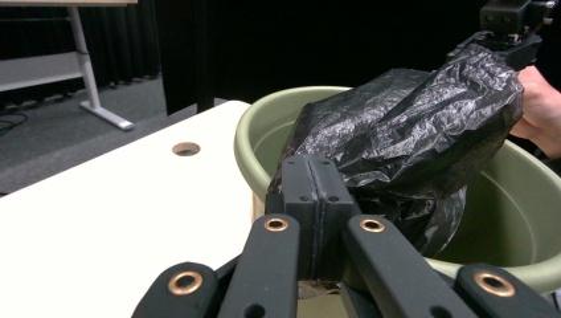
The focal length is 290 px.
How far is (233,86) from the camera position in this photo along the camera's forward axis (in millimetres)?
1748

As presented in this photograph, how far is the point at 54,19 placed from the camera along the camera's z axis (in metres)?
1.688

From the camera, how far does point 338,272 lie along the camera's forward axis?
0.273 feet

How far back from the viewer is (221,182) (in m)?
0.456

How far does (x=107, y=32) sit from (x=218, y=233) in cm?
239.7

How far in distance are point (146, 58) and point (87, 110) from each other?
75.7cm

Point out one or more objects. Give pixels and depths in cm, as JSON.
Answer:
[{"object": "bag", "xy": [409, 139], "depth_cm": 11.9}]

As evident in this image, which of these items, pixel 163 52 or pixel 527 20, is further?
pixel 163 52

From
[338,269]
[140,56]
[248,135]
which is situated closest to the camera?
[338,269]

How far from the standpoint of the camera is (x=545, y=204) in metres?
0.181

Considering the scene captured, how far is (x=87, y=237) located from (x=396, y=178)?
0.365 m

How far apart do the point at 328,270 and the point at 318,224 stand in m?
0.015

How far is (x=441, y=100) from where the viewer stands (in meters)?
0.133

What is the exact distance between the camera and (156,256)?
0.329 meters

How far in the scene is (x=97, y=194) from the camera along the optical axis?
0.400m

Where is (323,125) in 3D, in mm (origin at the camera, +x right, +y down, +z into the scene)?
(24, -19, 159)

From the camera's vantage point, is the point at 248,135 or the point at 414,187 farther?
the point at 248,135

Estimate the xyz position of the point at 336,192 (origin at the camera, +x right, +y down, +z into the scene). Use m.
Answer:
(0.017, 0.010, 0.085)
